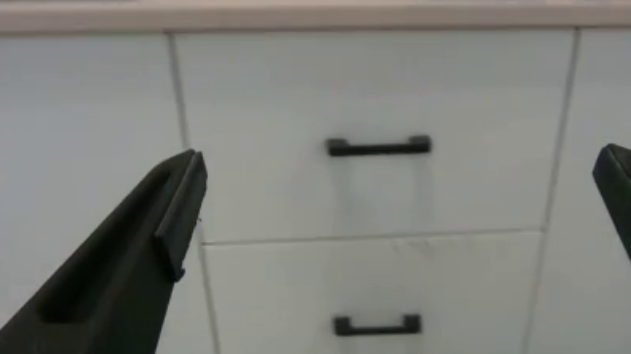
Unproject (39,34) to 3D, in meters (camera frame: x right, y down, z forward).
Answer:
(-0.237, -0.123, 0.486)

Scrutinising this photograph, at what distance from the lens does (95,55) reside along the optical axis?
0.495m

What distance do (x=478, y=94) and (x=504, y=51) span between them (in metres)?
0.047

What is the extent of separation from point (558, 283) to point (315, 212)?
0.305 metres

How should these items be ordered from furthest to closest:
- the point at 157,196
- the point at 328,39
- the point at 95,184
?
the point at 95,184, the point at 328,39, the point at 157,196

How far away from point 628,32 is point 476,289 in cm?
31.5

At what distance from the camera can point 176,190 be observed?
0.380 feet

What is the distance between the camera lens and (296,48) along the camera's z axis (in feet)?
1.611

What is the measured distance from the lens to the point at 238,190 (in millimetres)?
547

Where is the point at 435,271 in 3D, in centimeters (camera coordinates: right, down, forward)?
(13.8, 10.9, 58.7)

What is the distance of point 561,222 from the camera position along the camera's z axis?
56.7cm

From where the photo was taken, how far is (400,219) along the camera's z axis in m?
0.561

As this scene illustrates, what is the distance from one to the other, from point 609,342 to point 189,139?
1.877ft

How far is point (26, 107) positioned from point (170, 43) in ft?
0.487

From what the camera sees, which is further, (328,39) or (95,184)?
(95,184)

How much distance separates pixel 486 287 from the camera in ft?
1.958

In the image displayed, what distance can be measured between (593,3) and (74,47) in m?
0.475

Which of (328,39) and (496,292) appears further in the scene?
(496,292)

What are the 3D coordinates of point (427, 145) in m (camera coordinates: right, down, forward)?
(0.111, -0.030, 0.509)

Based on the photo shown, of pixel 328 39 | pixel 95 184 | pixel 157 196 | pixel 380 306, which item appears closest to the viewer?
pixel 157 196

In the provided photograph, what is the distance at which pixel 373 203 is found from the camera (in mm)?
554

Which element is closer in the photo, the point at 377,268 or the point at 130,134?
the point at 130,134

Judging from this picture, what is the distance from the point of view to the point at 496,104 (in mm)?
513
